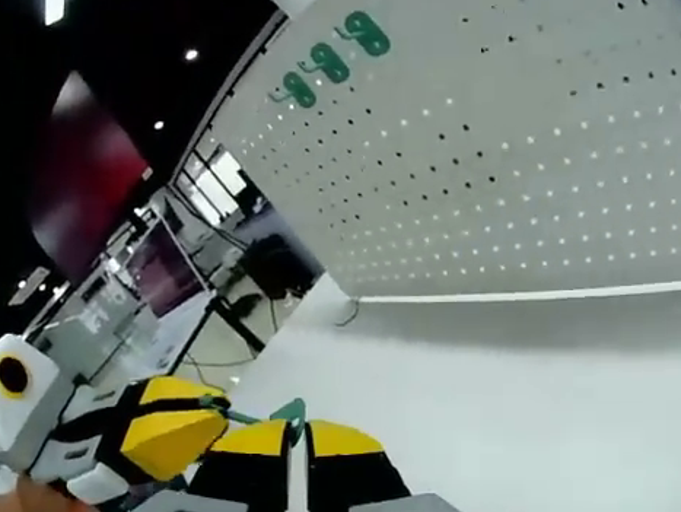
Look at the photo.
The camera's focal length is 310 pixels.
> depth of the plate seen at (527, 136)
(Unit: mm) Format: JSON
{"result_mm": 203}
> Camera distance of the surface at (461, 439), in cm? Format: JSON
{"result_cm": 23}
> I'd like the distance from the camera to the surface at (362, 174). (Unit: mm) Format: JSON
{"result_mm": 334}
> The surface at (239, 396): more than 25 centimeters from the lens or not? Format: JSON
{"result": true}
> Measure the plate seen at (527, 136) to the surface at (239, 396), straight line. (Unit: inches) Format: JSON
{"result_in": 23}
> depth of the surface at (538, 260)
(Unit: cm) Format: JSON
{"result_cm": 27}
